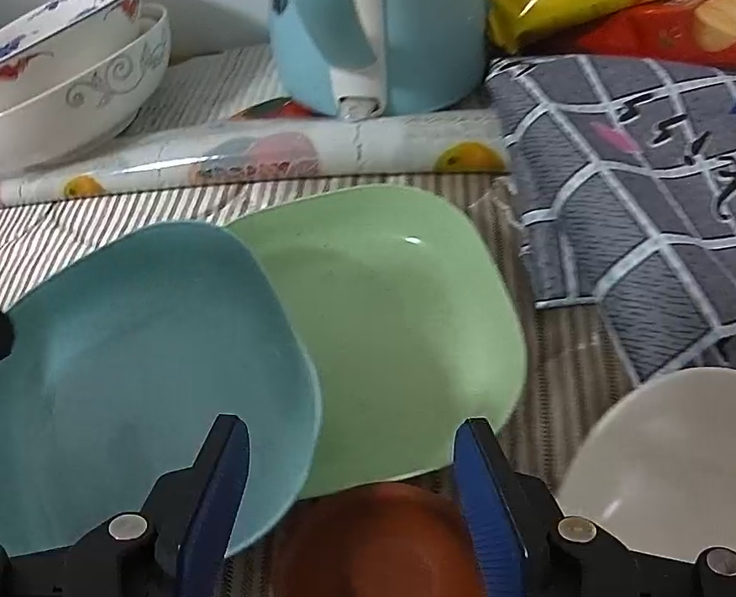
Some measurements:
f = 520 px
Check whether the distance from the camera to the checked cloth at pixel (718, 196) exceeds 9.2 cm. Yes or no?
Yes
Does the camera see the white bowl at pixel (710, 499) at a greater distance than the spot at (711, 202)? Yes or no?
No
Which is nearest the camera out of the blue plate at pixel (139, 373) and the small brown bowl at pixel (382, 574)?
The small brown bowl
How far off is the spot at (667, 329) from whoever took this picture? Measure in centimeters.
16.1 cm
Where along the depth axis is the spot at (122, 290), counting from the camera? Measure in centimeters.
21.7 cm
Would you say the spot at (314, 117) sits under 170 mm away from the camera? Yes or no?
No
